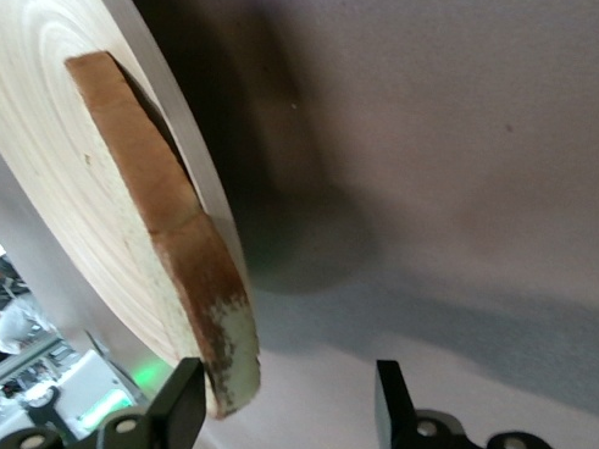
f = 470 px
distance from fingertips to the plate at [15, 99] (inches)?
Answer: 11.1 inches
